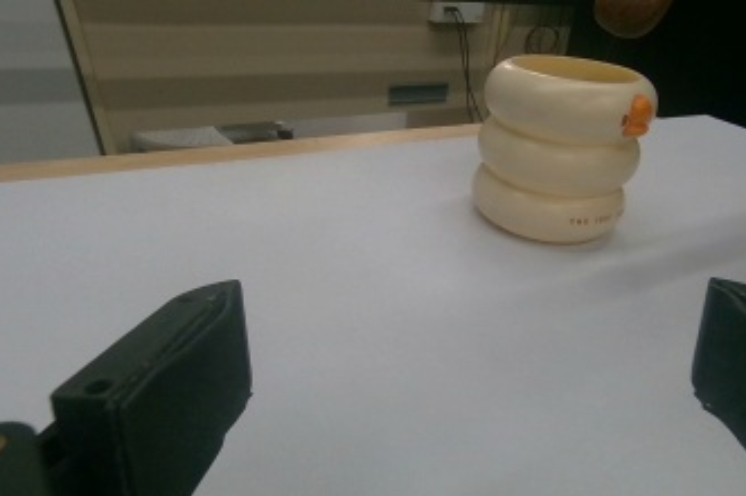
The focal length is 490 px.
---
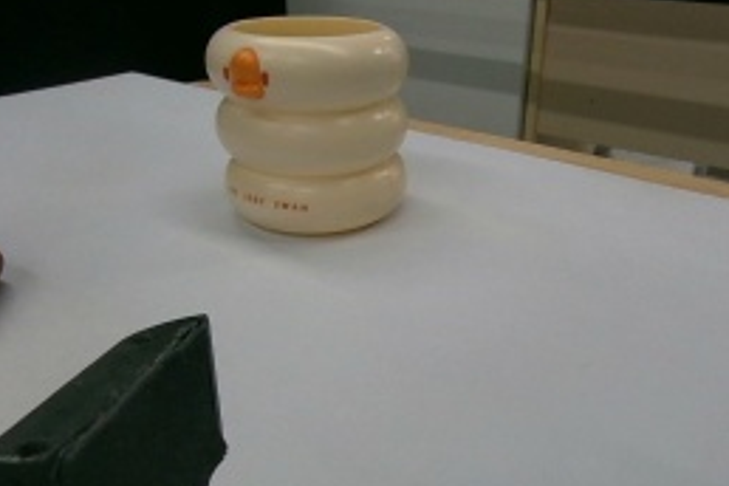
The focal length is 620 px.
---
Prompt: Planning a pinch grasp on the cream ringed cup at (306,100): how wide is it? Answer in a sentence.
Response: The width across the cream ringed cup at (306,100) works out to 9.7 centimetres.

